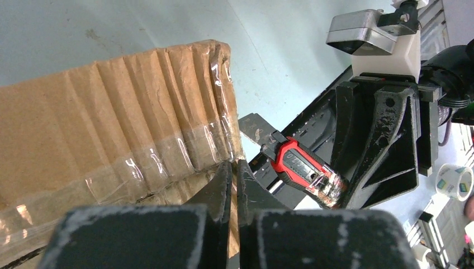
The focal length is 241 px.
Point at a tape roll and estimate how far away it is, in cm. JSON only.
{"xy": [455, 182], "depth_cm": 66.5}
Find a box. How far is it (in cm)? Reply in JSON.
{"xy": [112, 129], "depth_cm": 11.2}
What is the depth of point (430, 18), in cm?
55.7
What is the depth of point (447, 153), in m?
0.710
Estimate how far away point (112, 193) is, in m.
0.112
